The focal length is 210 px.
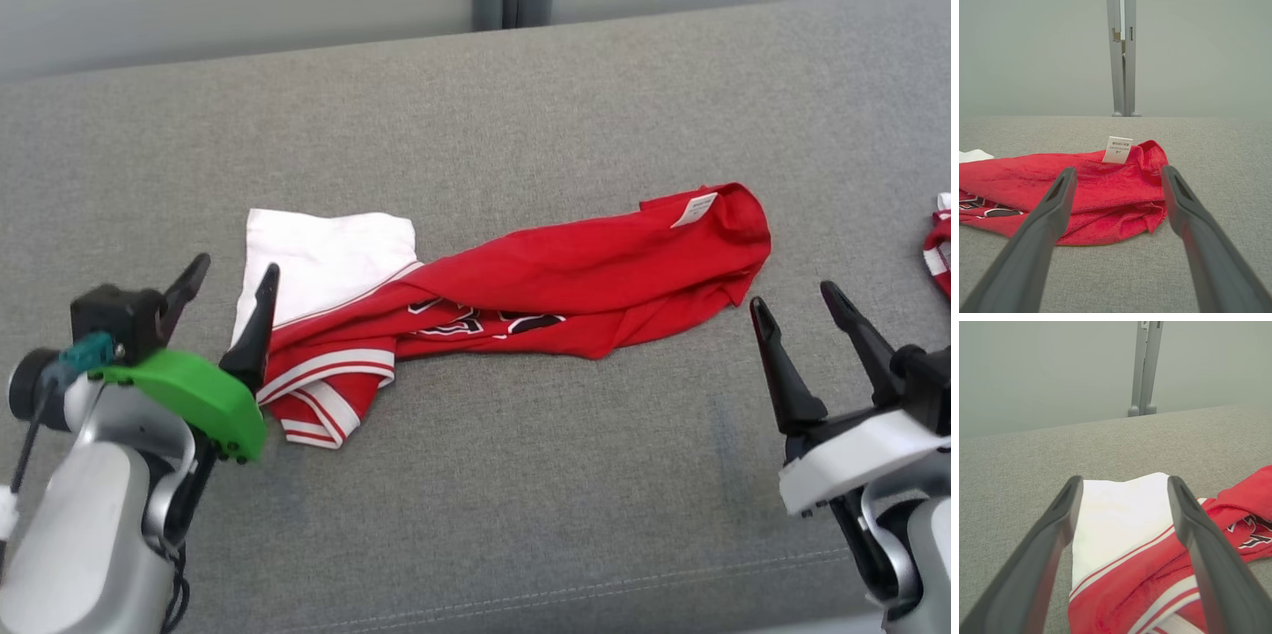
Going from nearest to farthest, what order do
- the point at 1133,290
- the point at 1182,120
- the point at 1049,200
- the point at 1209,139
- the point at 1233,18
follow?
the point at 1049,200 < the point at 1133,290 < the point at 1209,139 < the point at 1182,120 < the point at 1233,18

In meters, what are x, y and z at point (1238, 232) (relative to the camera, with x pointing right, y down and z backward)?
(0.131, 0.081, -0.229)

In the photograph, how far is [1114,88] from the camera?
720 mm

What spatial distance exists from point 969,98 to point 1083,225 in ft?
2.75

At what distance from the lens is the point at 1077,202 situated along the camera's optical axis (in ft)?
0.73

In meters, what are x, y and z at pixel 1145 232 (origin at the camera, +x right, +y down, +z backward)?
(0.032, 0.082, -0.232)

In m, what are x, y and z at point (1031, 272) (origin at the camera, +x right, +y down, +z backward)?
(-0.024, 0.033, -0.060)

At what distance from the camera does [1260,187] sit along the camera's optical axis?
27.9cm

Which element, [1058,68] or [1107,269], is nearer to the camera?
[1107,269]

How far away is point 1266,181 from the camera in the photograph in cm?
28.6

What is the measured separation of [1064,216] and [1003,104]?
2.801 feet

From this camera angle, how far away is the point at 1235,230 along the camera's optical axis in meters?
0.23

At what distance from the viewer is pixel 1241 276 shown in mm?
58

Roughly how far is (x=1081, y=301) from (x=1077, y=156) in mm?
138

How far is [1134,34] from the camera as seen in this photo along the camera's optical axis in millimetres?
618

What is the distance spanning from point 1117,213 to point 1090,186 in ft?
0.14

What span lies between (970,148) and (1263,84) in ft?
2.57

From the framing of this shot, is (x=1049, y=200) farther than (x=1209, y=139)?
No

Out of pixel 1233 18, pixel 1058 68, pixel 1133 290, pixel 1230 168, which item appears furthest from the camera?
pixel 1058 68

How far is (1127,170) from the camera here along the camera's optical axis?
240 mm

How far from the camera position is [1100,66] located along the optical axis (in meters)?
0.68

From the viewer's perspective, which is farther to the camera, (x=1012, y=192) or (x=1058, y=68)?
(x=1058, y=68)

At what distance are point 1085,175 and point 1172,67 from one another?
55.2cm
